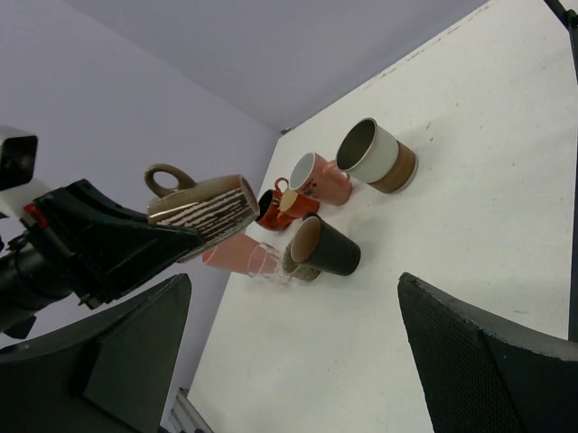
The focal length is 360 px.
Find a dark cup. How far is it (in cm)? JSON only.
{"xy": [326, 246], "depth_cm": 45.0}
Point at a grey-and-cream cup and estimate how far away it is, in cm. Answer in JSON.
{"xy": [377, 155], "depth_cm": 42.6}
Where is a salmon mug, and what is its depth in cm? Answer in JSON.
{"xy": [322, 179], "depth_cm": 53.1}
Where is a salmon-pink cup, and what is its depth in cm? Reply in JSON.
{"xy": [228, 253], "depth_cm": 63.8}
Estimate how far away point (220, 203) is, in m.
0.300
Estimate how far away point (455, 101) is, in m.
0.449
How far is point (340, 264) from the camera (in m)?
0.471
